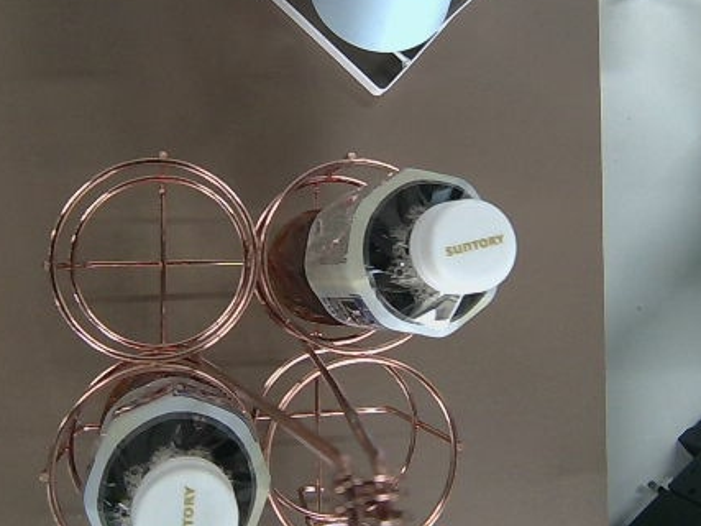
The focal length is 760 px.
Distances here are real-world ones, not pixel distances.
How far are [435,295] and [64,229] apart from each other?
0.271 meters

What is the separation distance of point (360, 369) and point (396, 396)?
0.097 feet

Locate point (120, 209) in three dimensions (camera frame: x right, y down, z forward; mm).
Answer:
(-138, -32, 453)

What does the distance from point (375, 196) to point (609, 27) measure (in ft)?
1.398

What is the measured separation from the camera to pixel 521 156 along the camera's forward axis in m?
0.502

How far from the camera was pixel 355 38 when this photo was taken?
0.395m

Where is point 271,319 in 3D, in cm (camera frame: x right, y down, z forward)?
(-4.9, 3.5, 47.2)

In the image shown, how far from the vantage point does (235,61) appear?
46.5 centimetres

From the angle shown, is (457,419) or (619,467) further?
(619,467)

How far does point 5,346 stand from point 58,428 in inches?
2.25

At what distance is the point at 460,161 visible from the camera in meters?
0.494

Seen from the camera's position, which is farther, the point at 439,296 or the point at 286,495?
the point at 286,495

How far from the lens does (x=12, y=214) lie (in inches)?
17.37

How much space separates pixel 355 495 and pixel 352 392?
0.301 meters

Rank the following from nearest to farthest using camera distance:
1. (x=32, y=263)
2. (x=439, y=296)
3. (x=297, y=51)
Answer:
1. (x=439, y=296)
2. (x=32, y=263)
3. (x=297, y=51)

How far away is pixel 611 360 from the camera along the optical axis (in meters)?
0.620

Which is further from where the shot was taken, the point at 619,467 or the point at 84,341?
the point at 619,467

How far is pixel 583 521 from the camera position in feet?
1.683

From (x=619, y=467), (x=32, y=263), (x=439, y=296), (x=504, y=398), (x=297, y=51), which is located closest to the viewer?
(x=439, y=296)

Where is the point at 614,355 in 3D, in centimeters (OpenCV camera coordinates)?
(20.9, 7.3, 62.0)

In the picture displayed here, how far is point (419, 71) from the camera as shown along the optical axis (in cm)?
48.8

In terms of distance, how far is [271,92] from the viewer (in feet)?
1.541

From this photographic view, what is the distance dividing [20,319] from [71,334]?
1.19 inches
